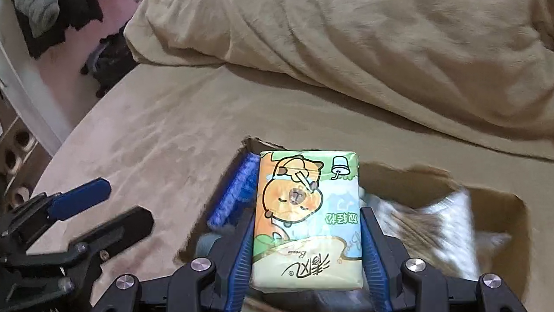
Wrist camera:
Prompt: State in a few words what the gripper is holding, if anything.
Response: a pack with a cartoon animal

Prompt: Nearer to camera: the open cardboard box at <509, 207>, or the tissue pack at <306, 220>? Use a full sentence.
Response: Between the open cardboard box at <509, 207> and the tissue pack at <306, 220>, the one more in the foreground is the tissue pack.

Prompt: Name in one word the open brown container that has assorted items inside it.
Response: box

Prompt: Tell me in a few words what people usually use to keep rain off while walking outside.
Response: an umbrella

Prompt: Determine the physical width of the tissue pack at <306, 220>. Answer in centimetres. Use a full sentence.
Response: The width of the tissue pack at <306, 220> is 4.3 centimetres.

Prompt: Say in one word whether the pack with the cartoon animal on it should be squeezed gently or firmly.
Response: gently

